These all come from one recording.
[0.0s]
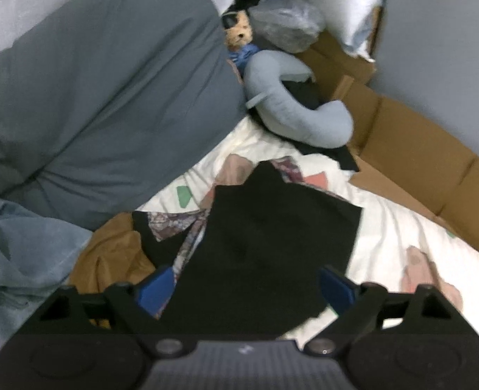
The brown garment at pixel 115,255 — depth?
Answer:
28.9 centimetres
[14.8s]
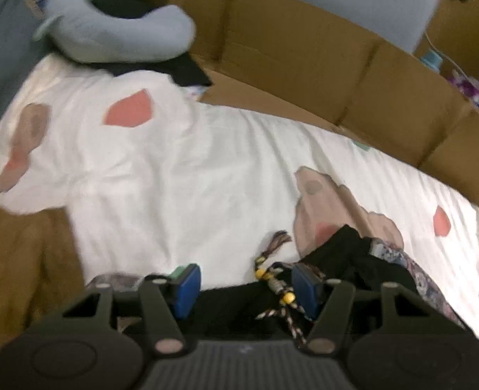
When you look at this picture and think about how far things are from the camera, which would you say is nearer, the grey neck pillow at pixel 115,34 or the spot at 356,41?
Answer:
The grey neck pillow at pixel 115,34
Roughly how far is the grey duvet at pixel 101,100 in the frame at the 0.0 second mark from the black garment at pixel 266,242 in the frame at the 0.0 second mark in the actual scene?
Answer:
34.2 centimetres
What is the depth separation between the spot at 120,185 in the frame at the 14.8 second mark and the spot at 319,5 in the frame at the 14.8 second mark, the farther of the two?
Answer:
8.9 centimetres
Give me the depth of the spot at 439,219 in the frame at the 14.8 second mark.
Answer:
39.0 centimetres
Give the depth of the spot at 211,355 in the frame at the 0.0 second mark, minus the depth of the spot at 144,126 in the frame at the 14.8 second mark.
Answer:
-28.0 centimetres
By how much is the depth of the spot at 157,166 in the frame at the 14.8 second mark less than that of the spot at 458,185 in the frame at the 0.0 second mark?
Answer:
17.6 centimetres
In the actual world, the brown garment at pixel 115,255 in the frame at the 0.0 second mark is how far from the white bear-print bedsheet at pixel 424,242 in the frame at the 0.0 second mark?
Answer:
61.1 centimetres
